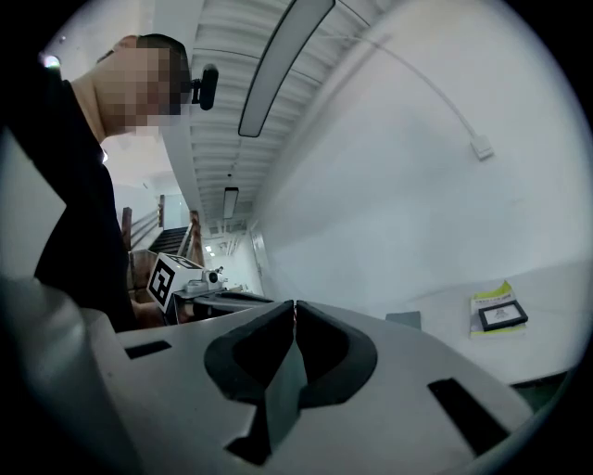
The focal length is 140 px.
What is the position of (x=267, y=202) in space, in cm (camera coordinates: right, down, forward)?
(-54.0, -57.9, 253.9)

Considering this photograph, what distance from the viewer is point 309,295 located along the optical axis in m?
1.780

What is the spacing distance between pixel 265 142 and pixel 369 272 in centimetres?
194.9

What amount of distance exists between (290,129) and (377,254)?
1738 millimetres

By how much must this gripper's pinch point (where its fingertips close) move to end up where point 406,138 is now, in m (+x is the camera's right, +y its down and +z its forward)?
(0.638, -0.598, 0.476)

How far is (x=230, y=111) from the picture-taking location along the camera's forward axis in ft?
3.530

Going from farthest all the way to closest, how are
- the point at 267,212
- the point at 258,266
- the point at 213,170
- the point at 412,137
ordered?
the point at 258,266 > the point at 267,212 > the point at 213,170 > the point at 412,137

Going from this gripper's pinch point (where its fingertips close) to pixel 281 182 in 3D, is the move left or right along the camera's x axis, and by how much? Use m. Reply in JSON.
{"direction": "left", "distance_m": 0.212}

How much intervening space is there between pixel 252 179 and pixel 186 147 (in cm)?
136.0

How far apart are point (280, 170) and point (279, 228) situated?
90.5 centimetres

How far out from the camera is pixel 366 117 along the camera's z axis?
0.743m

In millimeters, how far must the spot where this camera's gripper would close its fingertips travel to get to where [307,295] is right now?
1894

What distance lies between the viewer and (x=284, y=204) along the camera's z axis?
1.964m

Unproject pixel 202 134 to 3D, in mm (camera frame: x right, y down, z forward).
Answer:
(-1072, -1129, 1219)

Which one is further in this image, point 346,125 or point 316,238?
point 316,238

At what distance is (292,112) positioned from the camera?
1297mm

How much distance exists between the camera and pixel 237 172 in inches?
83.92

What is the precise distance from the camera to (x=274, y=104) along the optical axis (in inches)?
44.95

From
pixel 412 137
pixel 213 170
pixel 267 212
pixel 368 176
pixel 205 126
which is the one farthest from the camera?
pixel 267 212

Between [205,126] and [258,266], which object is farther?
[258,266]

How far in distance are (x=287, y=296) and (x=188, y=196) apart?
246.7cm

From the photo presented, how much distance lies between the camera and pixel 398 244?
2.466 ft

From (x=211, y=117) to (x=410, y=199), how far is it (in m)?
1.870

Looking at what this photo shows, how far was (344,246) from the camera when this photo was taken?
45.45 inches

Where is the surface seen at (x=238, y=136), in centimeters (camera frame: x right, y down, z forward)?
(-71.1, -119.6, 145.0)

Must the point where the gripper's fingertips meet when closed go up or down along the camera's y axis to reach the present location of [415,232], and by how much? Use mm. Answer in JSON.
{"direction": "up", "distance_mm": 60}

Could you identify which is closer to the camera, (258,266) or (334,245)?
(334,245)
